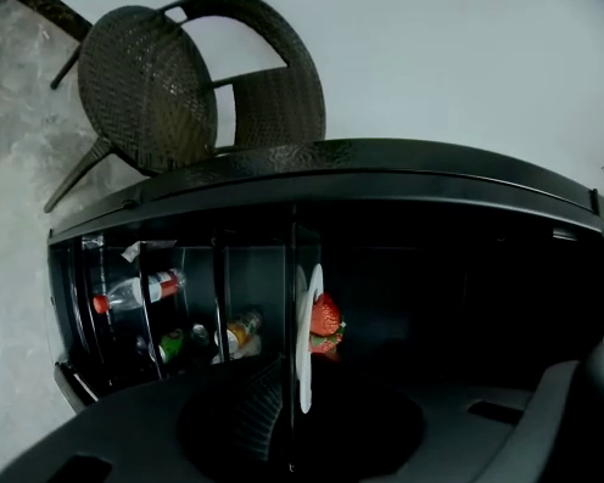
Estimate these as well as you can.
Is a bottle in the frame? Write 1 for yes and 0 for no.
1
distance from camera to pixel (x=295, y=183)? Say it as you would aloud.
ninety-six millimetres
